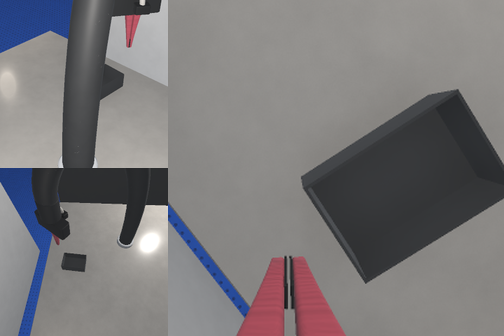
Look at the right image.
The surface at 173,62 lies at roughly 9.2 inches from the camera.
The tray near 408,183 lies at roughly 10.6 inches from the camera.
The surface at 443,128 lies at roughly 10.5 inches from the camera.
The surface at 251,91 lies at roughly 9.6 inches from the camera.
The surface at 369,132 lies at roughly 10.3 inches from the camera.
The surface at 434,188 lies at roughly 10.7 inches from the camera.
